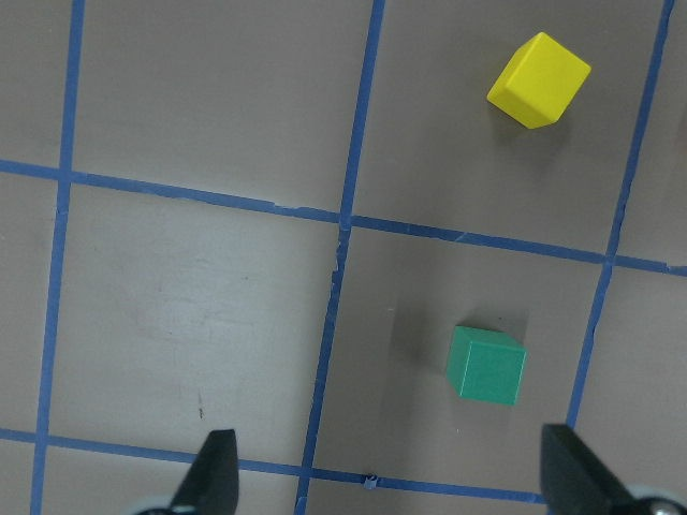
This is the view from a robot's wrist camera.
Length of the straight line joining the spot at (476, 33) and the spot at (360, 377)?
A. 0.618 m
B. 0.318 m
B.
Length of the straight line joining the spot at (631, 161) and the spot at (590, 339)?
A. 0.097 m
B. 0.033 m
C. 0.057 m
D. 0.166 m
D.
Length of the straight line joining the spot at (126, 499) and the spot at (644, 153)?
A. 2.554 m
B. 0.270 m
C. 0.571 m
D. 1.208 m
C.
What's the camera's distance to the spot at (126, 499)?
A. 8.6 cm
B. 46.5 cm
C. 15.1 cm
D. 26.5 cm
B.
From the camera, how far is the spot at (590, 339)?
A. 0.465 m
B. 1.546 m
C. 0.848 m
A.
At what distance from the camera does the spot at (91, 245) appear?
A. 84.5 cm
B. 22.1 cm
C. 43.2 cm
C.
